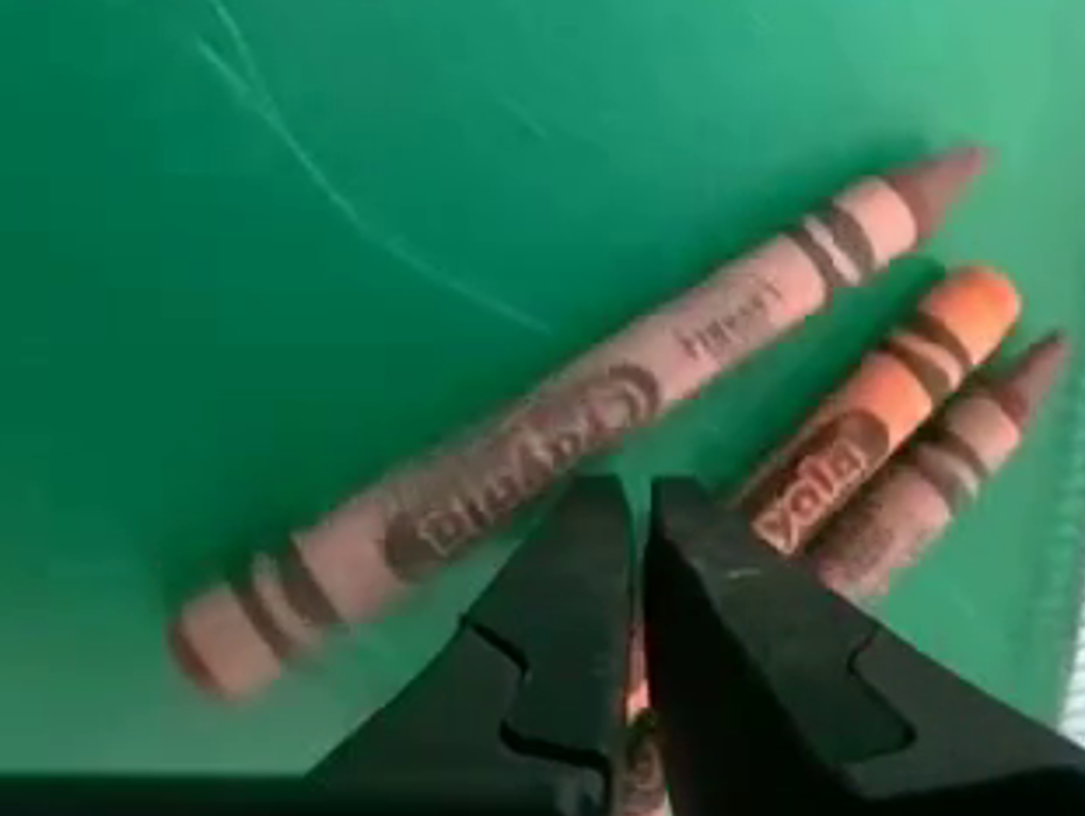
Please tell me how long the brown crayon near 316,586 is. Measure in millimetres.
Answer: Probably 94 mm.
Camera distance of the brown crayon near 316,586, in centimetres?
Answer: The brown crayon near 316,586 sits about 10.0 cm away.
